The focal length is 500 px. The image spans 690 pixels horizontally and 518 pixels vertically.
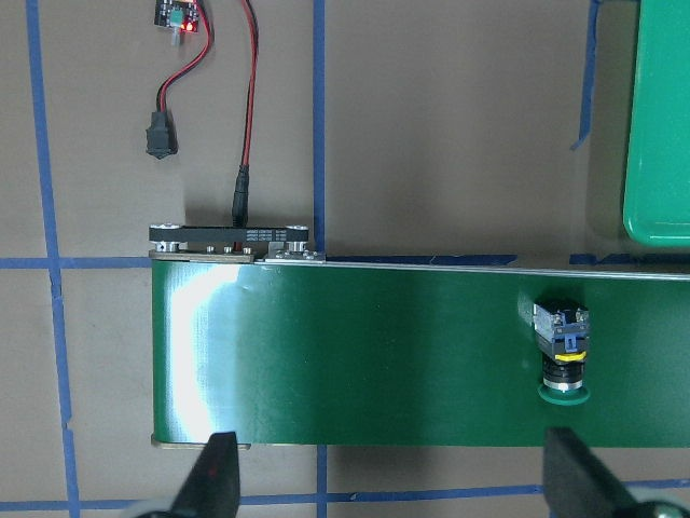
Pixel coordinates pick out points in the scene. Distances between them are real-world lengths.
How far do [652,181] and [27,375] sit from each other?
610 mm

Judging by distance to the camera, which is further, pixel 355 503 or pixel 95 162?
pixel 355 503

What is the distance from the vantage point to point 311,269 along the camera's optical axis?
39.1cm

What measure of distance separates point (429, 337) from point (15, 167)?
1.261 ft

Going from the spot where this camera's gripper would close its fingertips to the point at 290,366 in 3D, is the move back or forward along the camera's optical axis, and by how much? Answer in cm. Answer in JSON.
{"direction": "forward", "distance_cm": 24.0}

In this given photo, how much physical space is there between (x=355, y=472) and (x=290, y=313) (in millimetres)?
202

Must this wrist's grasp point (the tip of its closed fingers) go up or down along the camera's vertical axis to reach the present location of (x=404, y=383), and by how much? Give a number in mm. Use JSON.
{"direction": "down", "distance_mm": 42}

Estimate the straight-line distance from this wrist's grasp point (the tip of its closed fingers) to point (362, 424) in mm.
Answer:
261

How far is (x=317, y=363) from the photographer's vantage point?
40.1cm

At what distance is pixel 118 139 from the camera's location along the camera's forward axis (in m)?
0.436

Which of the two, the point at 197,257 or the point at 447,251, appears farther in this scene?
the point at 447,251

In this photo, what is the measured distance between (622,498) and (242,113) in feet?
1.332

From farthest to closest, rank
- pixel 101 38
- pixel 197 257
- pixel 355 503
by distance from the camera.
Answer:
1. pixel 355 503
2. pixel 101 38
3. pixel 197 257

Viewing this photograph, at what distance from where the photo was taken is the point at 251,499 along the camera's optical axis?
0.493 metres

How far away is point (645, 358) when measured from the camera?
16.41 inches

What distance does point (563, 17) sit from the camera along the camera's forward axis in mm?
443

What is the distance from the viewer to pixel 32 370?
0.462m

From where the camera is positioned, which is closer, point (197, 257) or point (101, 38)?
point (197, 257)

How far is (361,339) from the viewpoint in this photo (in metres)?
0.400

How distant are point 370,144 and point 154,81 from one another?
0.636 ft

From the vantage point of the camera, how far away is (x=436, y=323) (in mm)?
401

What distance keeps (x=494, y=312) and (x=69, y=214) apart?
37.6cm

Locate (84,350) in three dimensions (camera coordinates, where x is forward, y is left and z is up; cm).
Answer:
(46.2, 24.4, -8.2)

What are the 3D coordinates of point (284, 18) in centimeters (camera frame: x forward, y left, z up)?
(42.9, 5.5, 20.8)

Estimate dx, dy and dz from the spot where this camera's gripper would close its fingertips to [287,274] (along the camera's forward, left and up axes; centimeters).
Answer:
(23.0, 6.0, 4.7)

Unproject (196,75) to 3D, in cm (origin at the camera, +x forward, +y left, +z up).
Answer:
(43.2, 13.1, 16.1)

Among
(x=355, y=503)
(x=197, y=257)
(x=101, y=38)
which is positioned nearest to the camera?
(x=197, y=257)
